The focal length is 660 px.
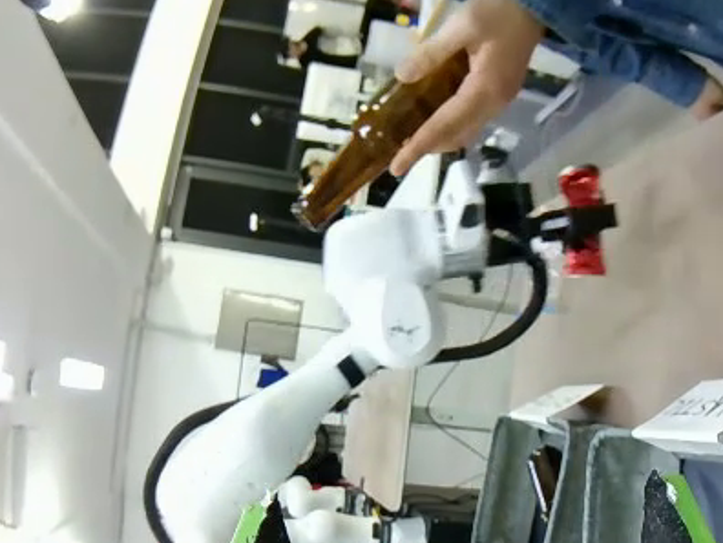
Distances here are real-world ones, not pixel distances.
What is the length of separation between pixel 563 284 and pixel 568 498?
408mm

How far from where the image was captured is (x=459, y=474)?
9.632 ft

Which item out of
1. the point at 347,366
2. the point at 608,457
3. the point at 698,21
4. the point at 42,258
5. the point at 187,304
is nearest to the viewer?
the point at 698,21

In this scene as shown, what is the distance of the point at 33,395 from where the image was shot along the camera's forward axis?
331.5 cm

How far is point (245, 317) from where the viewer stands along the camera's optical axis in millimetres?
5977

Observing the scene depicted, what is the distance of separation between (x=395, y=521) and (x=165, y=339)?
4.177 meters

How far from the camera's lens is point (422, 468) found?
2917mm

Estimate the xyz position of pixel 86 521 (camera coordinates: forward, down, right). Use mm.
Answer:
(4130, 1661, -1946)

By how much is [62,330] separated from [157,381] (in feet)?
6.370

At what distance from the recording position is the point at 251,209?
6300 millimetres

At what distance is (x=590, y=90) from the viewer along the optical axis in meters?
2.919

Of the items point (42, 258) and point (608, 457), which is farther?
point (42, 258)

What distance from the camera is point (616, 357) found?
2.675 feet

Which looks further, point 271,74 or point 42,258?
point 271,74

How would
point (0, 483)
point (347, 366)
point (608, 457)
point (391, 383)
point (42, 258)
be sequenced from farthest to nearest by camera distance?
point (42, 258)
point (0, 483)
point (391, 383)
point (347, 366)
point (608, 457)

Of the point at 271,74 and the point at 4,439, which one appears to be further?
the point at 271,74

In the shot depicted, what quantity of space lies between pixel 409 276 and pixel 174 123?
18.390 feet

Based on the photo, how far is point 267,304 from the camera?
19.892ft

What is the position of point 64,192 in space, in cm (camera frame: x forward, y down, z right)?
(357.3, -47.9, -170.5)

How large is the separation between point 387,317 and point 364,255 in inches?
2.86

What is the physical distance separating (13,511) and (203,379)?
2.793 m

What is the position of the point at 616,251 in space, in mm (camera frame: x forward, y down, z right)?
(859, -32, 343)

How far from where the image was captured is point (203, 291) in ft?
19.499
